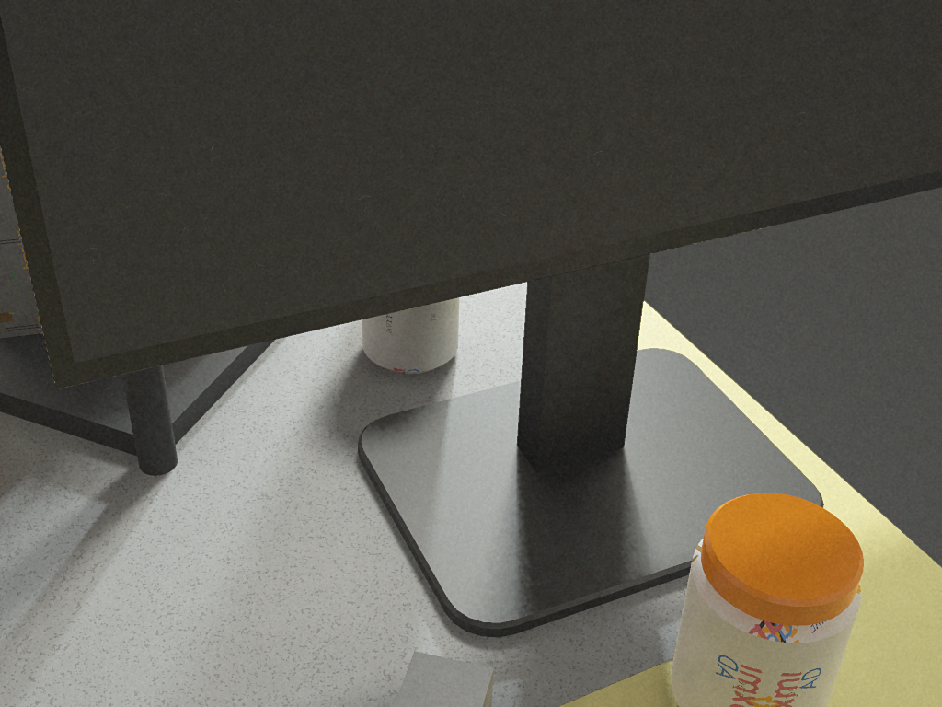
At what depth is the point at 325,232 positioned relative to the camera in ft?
1.627

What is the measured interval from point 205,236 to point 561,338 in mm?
202

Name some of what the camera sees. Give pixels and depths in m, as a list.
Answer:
- monitor [453, 190]: 0.511 m

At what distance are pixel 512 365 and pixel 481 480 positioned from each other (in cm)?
12.0

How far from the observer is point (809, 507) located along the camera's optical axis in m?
0.508

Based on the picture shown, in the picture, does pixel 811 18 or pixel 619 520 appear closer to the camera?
pixel 811 18

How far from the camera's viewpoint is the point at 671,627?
580mm

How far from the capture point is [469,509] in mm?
627

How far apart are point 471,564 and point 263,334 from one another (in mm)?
167

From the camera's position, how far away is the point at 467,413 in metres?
0.691

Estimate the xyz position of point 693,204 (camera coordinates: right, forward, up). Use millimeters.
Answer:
(107, 575, 72)

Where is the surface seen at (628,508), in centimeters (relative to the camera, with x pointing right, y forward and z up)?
(8.3, 63.1, -8.2)

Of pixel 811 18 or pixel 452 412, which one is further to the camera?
pixel 452 412

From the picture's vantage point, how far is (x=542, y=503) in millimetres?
633

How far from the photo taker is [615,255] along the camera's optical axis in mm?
573

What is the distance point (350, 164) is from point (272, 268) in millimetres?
54

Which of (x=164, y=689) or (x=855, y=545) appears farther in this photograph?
(x=164, y=689)

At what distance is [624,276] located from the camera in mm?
596
